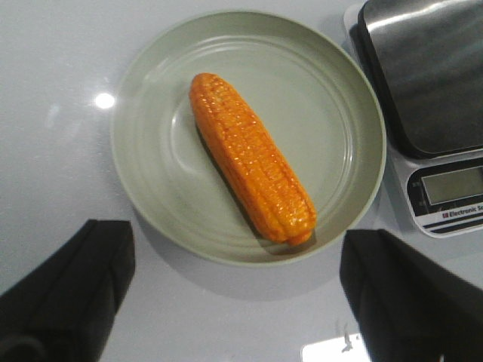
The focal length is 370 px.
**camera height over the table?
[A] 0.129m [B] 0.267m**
[B] 0.267m

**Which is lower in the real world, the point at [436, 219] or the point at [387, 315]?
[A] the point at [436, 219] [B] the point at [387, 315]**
[A] the point at [436, 219]

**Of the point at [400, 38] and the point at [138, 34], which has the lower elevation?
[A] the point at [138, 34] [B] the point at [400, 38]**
[A] the point at [138, 34]

